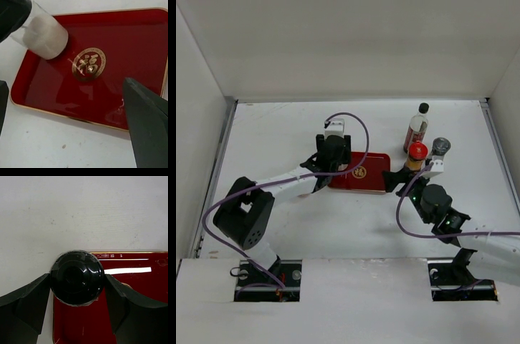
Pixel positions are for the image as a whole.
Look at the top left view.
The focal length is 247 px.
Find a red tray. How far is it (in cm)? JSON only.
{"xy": [131, 47], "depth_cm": 33.8}
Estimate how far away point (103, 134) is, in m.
0.301
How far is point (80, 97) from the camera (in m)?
0.343
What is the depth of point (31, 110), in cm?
38.0
